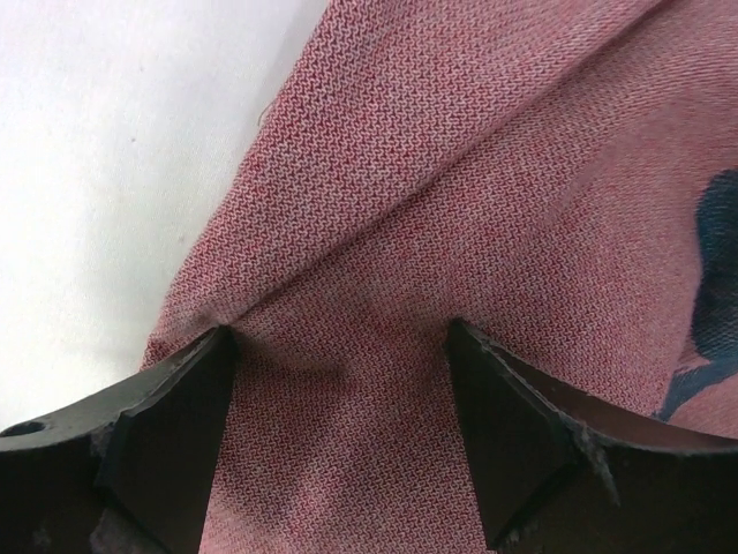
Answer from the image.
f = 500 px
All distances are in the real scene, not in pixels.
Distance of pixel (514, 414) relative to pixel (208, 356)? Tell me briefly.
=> Somewhere around 7.0 cm.
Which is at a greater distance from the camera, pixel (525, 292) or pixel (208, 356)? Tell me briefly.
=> Looks like pixel (525, 292).
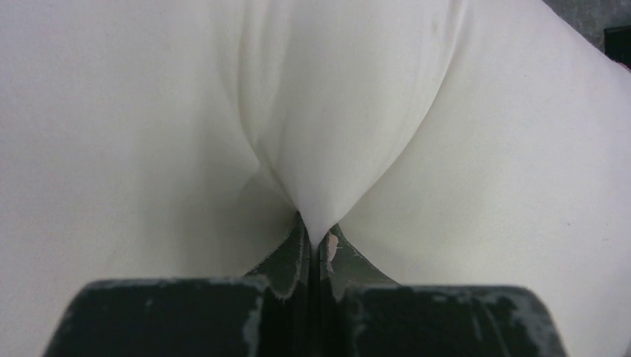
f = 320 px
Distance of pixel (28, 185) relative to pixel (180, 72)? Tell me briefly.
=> Somewhere around 6.6 cm.
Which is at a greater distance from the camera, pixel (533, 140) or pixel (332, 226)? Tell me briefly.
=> Looks like pixel (533, 140).
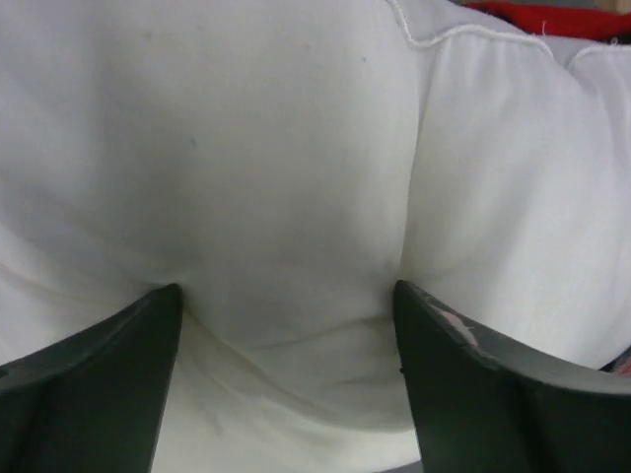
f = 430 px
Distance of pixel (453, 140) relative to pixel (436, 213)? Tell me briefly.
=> Somewhere around 2.5 cm.
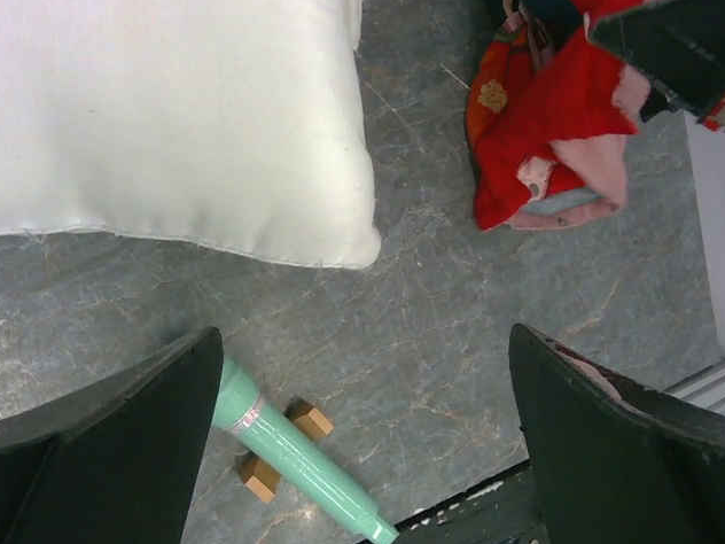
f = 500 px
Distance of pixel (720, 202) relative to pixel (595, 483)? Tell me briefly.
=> Somewhere around 74.8 cm.
